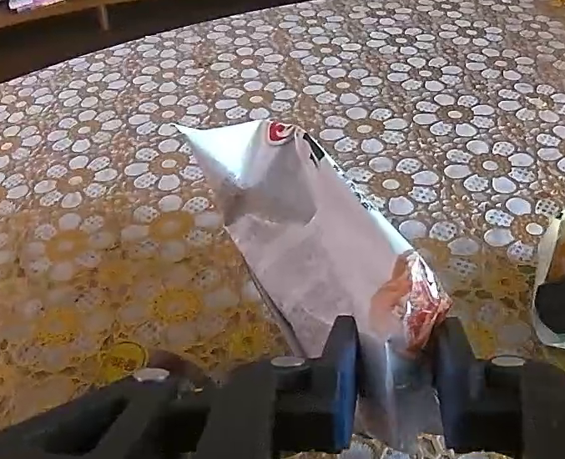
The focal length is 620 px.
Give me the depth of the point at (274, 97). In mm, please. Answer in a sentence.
The distance from the camera to the point at (274, 97) is 339 mm.
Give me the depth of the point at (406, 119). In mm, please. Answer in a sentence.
The distance from the camera to the point at (406, 119) is 311 mm.
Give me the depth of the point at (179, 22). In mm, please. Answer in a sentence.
The distance from the camera to the point at (179, 22) is 1538 mm.
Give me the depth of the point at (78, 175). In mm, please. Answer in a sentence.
The distance from the camera to the point at (78, 175) is 303 mm.
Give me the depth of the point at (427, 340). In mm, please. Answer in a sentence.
The distance from the camera to the point at (427, 340) is 143 mm.
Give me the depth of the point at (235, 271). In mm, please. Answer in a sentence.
The distance from the camera to the point at (235, 271) is 245 mm.
